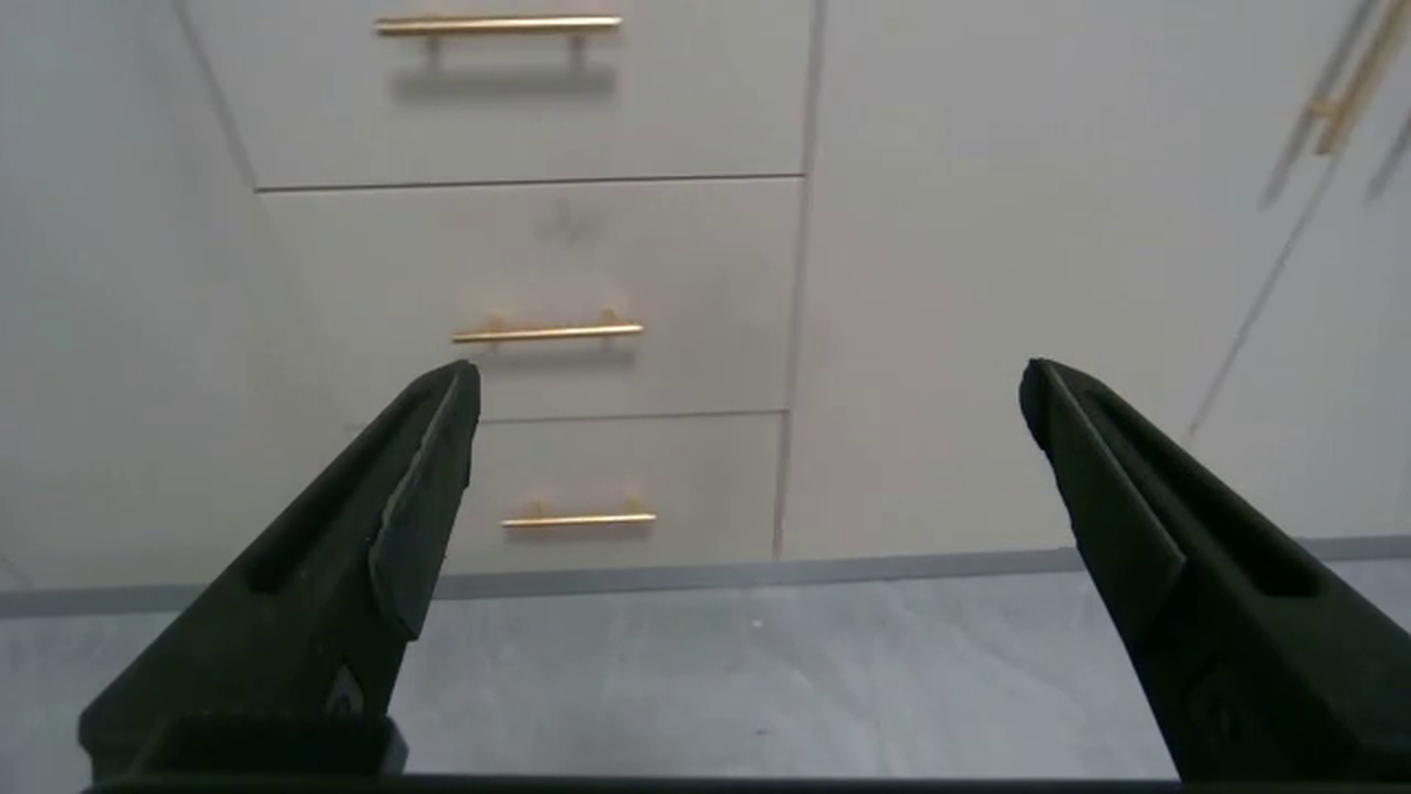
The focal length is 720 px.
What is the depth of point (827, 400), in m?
0.688
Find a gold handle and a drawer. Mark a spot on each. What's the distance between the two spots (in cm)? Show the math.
Gold handle: pixel (1345, 109), depth ≈ 52.5 cm
Drawer: pixel (664, 98), depth ≈ 50.4 cm
Offset across the image ≈ 50.1 cm
Depth offset = 52.5 - 50.4 = 2.1 cm
Total distance = √(offset across the image² + depth offset²) = √(50.1² + 2.1²) = 50.1 cm
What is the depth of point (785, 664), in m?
0.786
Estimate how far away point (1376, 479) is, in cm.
80.1
